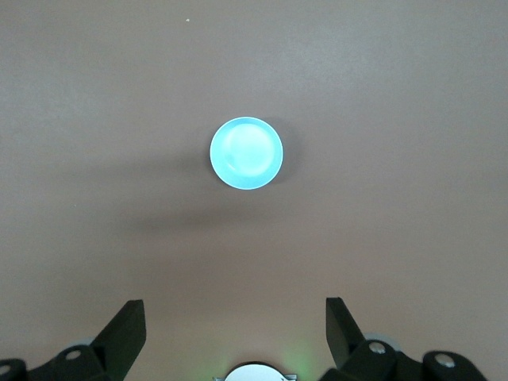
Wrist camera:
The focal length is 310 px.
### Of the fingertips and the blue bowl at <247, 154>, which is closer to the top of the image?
the blue bowl at <247, 154>

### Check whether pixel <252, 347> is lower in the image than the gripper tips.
yes

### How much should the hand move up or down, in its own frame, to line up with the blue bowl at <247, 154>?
8.1 cm up

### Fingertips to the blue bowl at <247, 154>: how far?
approx. 40.9 cm

